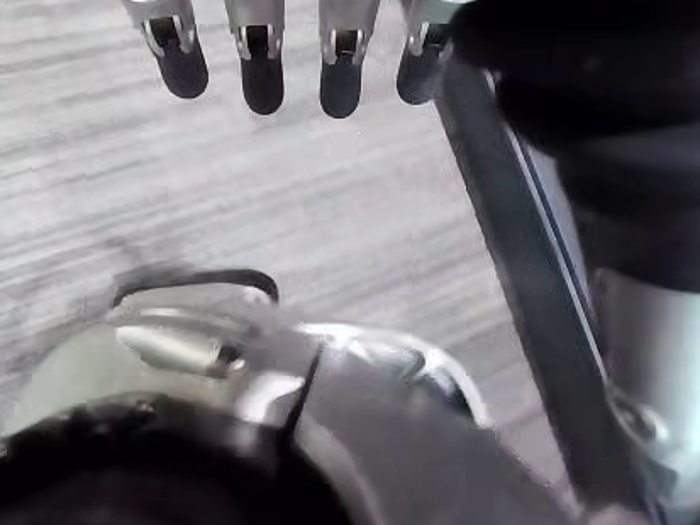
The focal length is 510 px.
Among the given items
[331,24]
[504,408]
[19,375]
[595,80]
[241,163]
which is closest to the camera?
[595,80]

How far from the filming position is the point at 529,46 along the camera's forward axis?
64 millimetres

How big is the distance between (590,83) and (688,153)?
0.014 metres

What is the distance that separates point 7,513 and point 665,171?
5.58 inches

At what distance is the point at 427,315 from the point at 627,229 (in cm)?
62.1

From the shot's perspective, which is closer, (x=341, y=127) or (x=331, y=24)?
(x=331, y=24)

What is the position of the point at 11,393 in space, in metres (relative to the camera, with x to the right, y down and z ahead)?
(-0.359, 0.138, 0.532)

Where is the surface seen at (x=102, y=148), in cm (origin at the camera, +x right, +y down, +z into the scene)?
(-29.0, -13.4, 57.6)

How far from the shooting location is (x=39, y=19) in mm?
556

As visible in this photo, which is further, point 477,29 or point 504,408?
point 504,408

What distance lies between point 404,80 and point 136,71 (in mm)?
542

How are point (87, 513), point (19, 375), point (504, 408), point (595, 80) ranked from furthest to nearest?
point (504, 408)
point (19, 375)
point (87, 513)
point (595, 80)

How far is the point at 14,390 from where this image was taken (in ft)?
1.747

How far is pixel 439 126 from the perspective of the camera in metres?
0.710

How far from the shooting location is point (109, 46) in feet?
1.911

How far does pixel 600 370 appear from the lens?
0.645m

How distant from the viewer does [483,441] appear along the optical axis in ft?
0.479

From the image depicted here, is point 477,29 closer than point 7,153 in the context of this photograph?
Yes

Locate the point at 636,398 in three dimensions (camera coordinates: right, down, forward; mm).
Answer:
(52, 25, 99)

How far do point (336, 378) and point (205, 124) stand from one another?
52.9 centimetres

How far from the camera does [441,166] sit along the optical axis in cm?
70.8

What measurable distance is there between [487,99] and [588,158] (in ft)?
1.962

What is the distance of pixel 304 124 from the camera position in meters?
0.652
